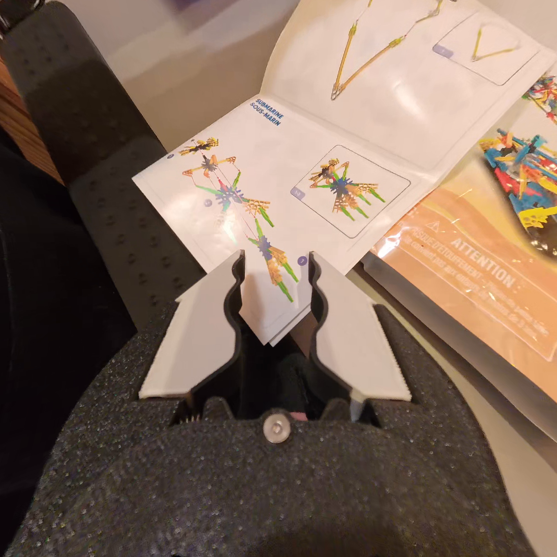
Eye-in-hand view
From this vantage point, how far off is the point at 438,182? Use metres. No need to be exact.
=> Around 0.15 m.
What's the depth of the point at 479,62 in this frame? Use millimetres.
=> The camera is 167 mm from the point at 479,62.
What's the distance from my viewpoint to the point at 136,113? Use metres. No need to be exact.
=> Estimated at 0.23 m.
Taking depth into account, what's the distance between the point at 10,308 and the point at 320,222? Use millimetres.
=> Approximately 192 mm.
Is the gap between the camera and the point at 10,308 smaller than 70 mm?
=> no
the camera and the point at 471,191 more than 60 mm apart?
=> yes
